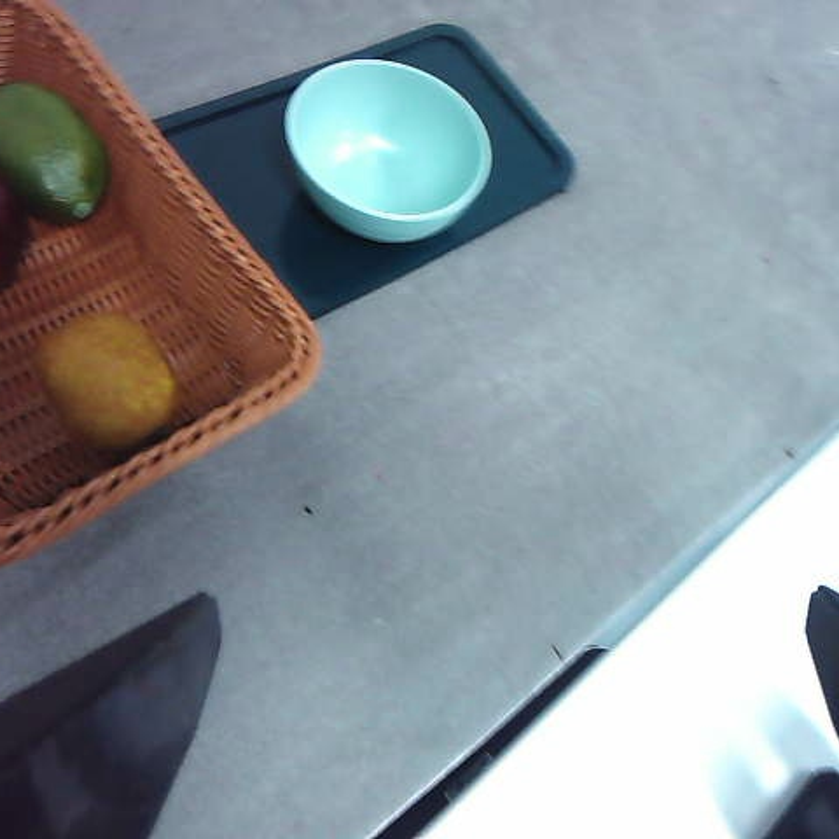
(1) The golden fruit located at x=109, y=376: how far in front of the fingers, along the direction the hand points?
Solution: 25.1 centimetres
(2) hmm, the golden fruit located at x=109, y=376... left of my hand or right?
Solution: Left
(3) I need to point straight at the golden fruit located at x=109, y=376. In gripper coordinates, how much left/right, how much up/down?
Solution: 19.1 centimetres to the left / 4.0 centimetres down
